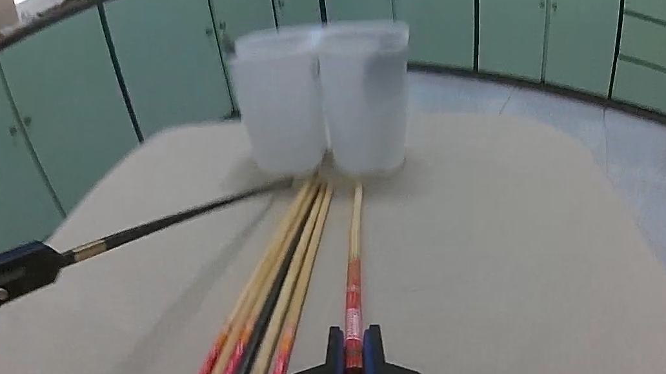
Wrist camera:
From this photo, how wide is the translucent container at <361, 54> in millimetres? A rough figure will do. Reply in plain English.
Answer:
Around 67 millimetres, I'd say.
